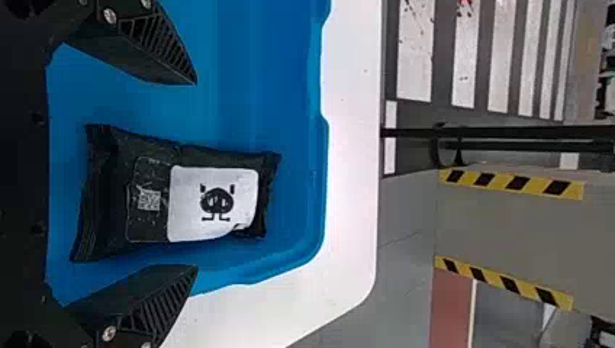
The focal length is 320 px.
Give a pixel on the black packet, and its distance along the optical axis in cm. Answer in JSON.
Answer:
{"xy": [119, 199], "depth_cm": 20.1}

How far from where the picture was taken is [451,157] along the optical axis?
227.2 centimetres

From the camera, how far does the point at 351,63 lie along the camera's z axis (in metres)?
0.39

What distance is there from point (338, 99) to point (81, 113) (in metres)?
0.26

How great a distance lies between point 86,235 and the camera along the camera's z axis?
20.3 centimetres

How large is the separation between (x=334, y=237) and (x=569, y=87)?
6191 millimetres

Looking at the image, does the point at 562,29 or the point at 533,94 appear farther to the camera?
the point at 562,29

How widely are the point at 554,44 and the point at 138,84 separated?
528.3 cm

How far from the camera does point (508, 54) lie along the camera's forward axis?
9.732 ft

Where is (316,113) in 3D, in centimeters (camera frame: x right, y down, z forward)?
(0.4, -4.9, 26.3)

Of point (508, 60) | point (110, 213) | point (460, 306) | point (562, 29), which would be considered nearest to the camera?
point (110, 213)

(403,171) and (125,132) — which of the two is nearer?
(125,132)

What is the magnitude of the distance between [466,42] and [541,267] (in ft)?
5.34

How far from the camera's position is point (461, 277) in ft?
7.53

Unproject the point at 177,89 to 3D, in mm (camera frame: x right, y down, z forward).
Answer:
(-107, -67, 250)

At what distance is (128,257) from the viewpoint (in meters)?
0.21

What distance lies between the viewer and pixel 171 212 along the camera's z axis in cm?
21.7

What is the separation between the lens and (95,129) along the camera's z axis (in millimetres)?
202
